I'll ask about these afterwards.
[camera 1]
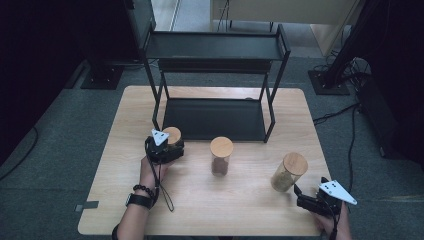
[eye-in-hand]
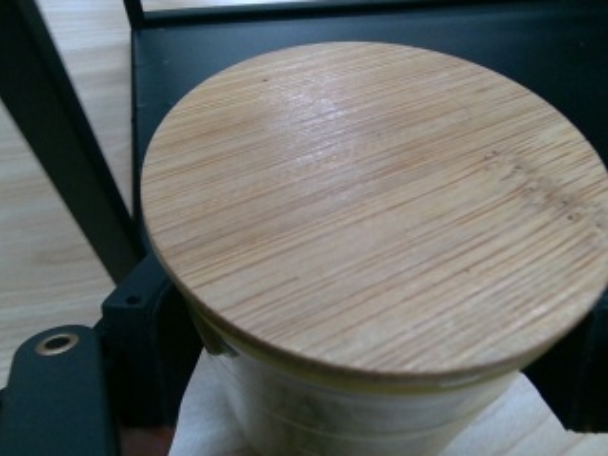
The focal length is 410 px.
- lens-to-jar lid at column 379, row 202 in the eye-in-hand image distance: 0.061 meters
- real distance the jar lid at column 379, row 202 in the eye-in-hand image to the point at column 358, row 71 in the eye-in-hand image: 0.034 meters
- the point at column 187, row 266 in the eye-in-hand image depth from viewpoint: 0.054 meters
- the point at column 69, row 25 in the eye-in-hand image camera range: 0.273 meters
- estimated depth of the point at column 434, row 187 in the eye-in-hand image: 0.063 meters
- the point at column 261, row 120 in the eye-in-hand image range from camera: 0.072 meters
